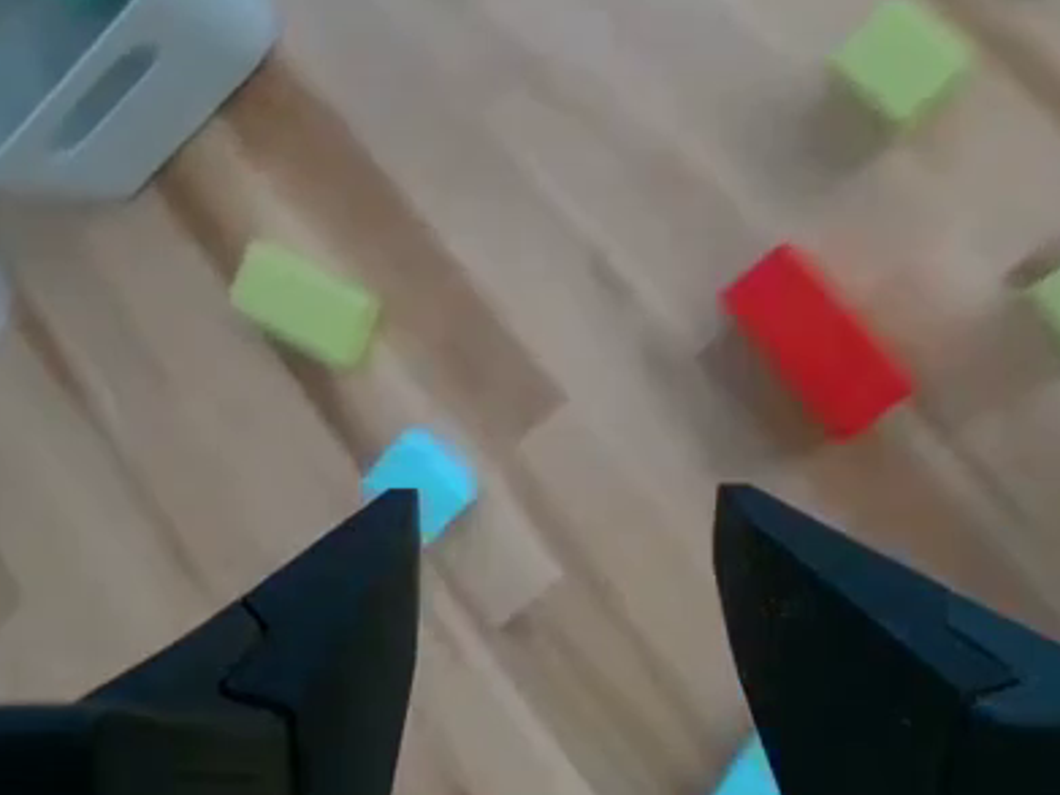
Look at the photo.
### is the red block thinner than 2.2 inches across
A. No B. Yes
B. Yes

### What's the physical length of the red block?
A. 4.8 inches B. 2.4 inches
B. 2.4 inches

